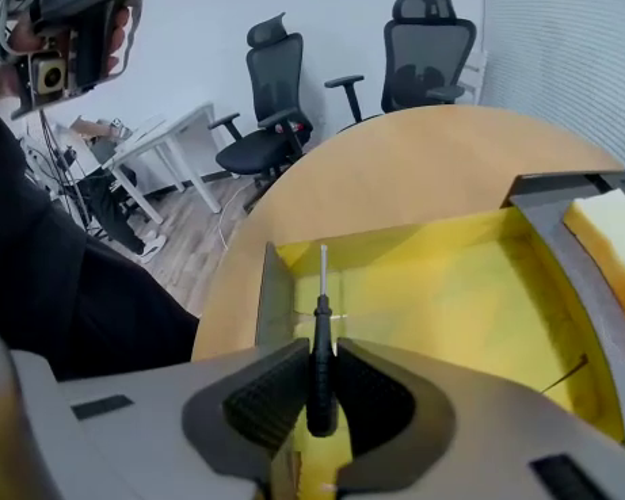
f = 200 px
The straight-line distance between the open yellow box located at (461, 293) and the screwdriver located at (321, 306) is 0.12 m.
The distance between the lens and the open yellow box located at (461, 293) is 0.15 m.
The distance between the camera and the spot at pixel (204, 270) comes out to 1.24 m.
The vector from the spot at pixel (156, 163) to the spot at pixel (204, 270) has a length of 1.46 m.
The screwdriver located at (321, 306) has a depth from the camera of 0.13 m.
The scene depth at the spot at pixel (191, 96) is 1.27 m.
